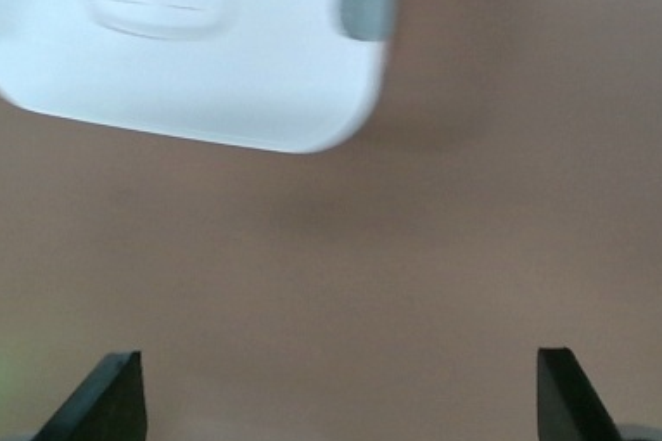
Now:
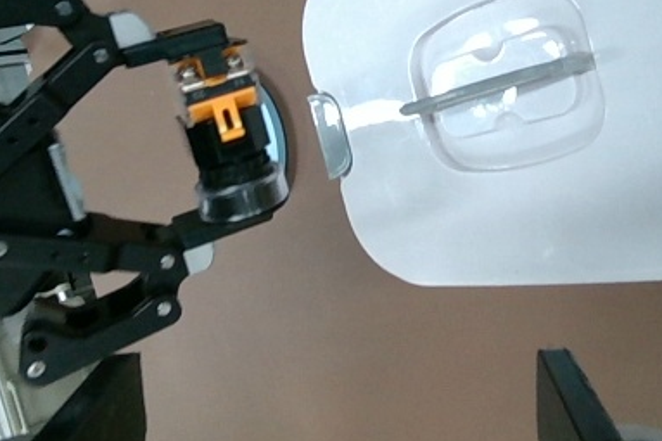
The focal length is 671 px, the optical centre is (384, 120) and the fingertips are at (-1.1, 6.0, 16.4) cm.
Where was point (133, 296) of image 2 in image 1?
out of view
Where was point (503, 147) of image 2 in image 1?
[144, 18]
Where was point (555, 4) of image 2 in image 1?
out of view
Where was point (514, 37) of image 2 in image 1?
out of view
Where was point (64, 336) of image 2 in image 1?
out of view
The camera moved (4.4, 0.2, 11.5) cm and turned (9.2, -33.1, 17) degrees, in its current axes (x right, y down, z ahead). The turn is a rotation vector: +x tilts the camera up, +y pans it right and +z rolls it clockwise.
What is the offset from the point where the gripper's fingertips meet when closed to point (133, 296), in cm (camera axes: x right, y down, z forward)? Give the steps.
Match in image 1: out of view, so can't triangulate
Depth ≈ 27.0 cm
Right of the camera = (x − centre x) × depth / focal length = (133 − 384) × 27.0 / 671 = -10.1 cm
Down from the camera = (y − centre y) × depth / focal length = (296 − 120) × 27.0 / 671 = 7.1 cm
Offset = (right, down, depth) − fingertips = (-10.1, 7.1, 27.0) − (-1.1, 6.0, 16.4) = (-9.0, 1.1, 10.6) cm
Is that point where the fingertips would close? no
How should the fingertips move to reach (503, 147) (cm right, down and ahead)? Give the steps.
Match in image 1: (144, 18)
Lens distortion: small, but the shift is too small to rely on once the turn is undone
Depth ≈ 39.6 cm
Right of the camera = (x − centre x) × depth / focal length = (503 − 384) × 39.6 / 671 = 7.0 cm
Down from the camera = (y − centre y) × depth / focal length = (147 − 120) × 39.6 / 671 = 1.6 cm
Offset = (right, down, depth) − fingertips = (7.0, 1.6, 39.6) − (-1.1, 6.0, 16.4) = (8.1, -4.4, 23.2) cm
Is that point where the fingertips would close? no
